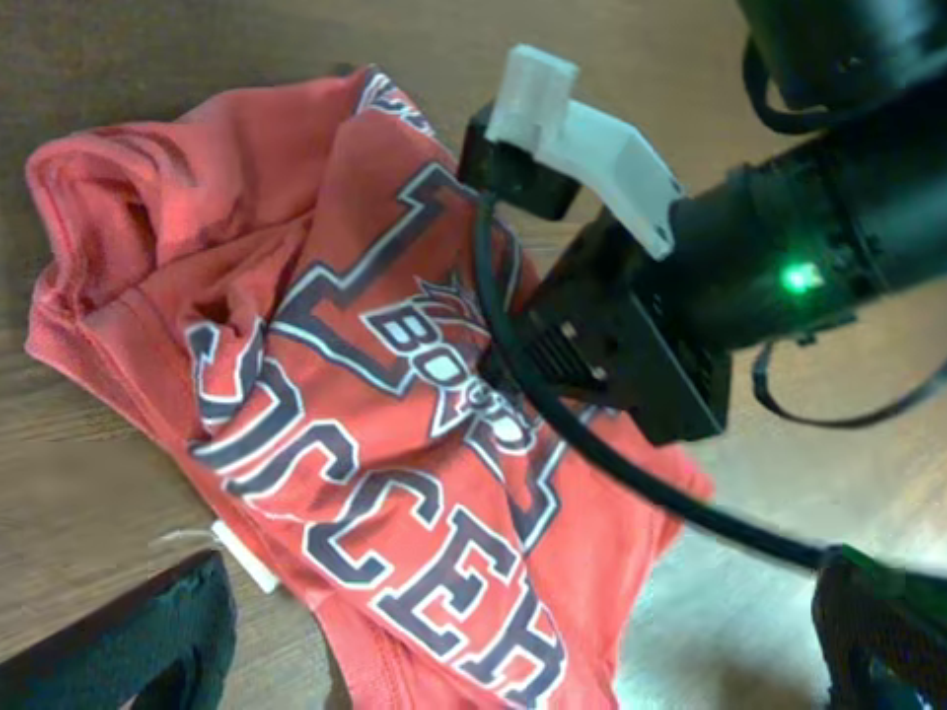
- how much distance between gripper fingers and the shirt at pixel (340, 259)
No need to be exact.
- From the end effector fingertips to the shirt at pixel (340, 259) it is 7 inches.
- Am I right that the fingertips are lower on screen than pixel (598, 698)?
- No.
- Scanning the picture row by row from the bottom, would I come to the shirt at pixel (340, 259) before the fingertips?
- No.
